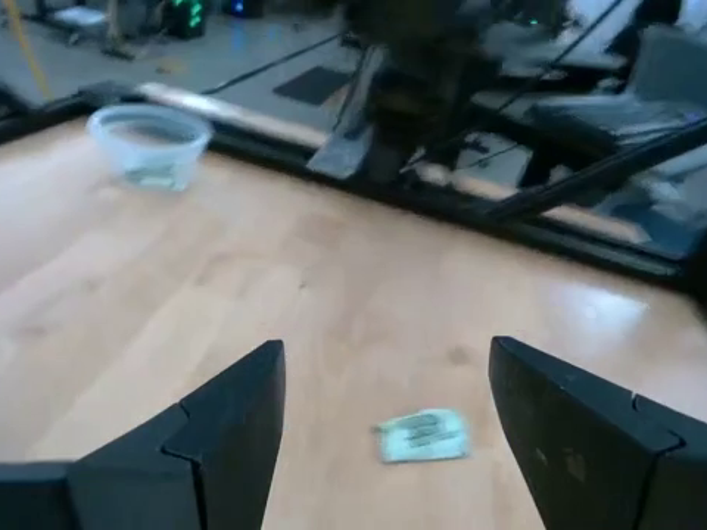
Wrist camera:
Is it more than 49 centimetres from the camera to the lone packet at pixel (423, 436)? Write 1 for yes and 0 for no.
0
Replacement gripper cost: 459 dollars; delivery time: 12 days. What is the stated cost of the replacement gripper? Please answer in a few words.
459 dollars
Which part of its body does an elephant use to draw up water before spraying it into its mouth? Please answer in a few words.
Its trunk
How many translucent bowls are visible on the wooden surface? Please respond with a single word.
One
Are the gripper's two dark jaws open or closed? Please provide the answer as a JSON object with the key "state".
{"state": "open"}
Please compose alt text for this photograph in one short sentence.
A robotic gripper hovers above a wooden table holding a small pale packet-like item and a clear container.
